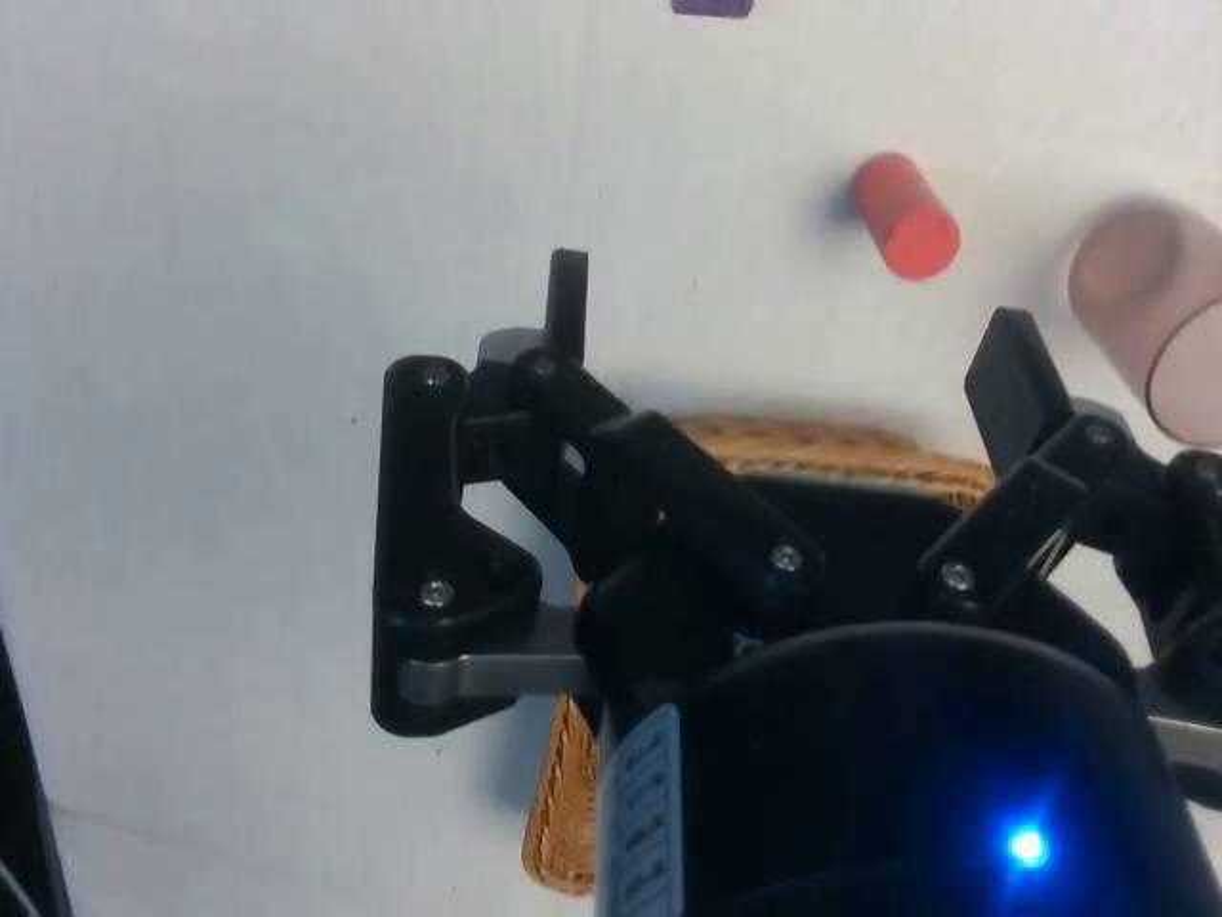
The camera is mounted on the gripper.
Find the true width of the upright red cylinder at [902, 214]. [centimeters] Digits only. 2.7
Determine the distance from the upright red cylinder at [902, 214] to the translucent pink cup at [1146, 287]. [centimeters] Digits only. 11.5
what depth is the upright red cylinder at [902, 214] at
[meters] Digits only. 0.434
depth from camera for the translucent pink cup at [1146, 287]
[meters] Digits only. 0.471
